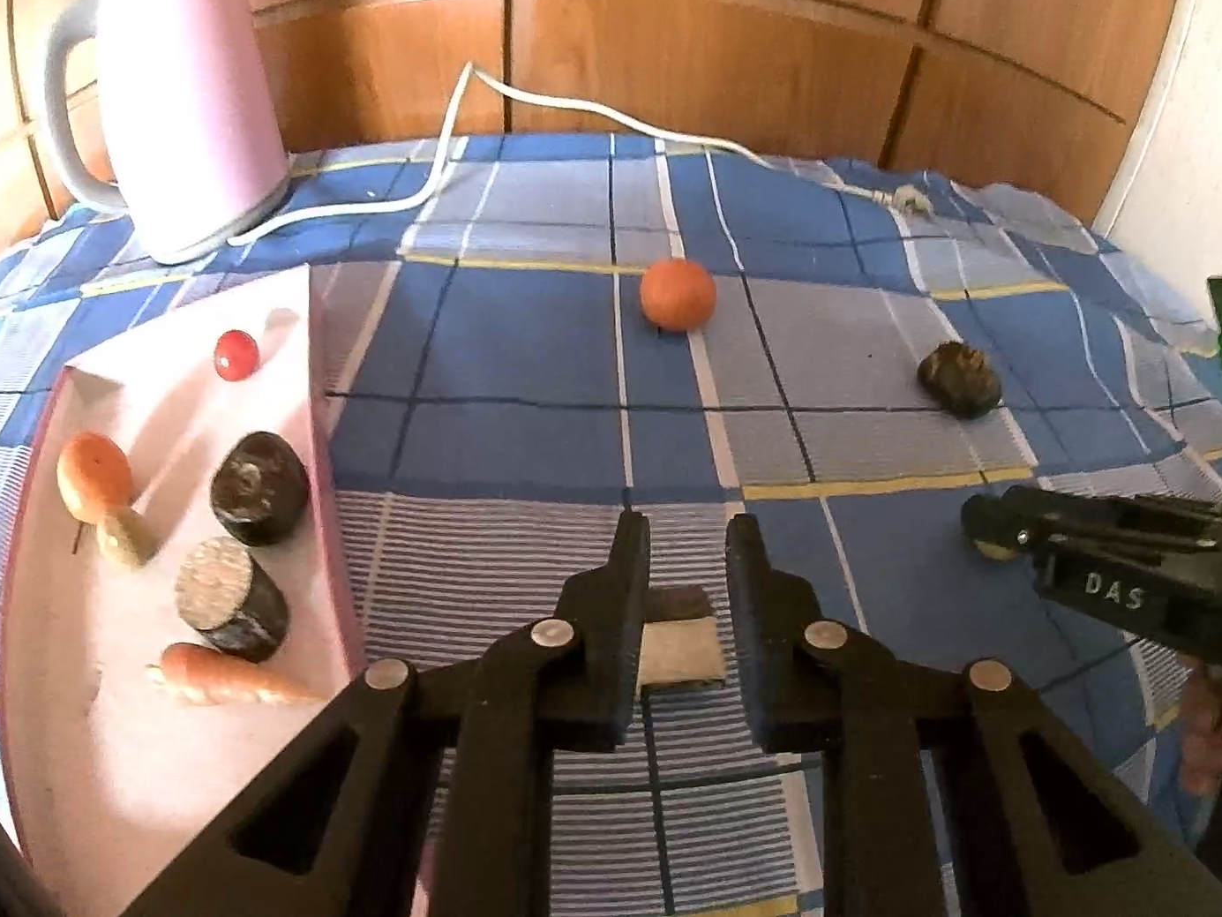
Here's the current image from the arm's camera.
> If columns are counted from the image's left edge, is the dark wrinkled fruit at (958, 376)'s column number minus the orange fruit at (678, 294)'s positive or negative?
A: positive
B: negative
A
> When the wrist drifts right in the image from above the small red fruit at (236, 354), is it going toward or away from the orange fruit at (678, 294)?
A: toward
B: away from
A
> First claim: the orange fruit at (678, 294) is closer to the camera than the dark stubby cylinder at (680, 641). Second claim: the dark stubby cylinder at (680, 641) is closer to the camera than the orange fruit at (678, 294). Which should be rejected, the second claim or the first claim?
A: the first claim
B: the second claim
A
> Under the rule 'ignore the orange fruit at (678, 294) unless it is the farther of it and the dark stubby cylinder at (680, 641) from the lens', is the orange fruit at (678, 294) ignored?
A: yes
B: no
B
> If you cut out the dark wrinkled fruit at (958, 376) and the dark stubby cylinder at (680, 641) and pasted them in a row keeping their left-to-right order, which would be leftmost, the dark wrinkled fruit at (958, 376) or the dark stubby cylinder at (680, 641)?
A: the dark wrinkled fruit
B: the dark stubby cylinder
B
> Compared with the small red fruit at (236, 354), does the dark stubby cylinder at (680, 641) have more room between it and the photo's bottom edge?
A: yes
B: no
B
